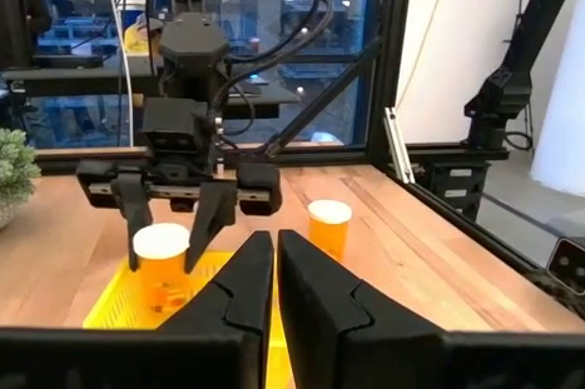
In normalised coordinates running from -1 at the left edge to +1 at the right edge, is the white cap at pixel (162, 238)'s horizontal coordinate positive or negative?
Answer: Negative
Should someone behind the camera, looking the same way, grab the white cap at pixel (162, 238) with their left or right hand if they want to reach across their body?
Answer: Right
